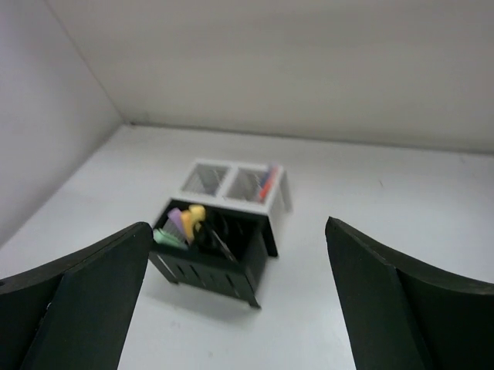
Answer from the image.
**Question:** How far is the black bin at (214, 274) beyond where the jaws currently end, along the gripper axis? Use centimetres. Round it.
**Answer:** Something like 11 cm.

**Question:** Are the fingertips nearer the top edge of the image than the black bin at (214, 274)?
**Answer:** Yes.

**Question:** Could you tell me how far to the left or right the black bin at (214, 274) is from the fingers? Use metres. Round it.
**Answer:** 0.04 m left to line up with the black bin at (214, 274).

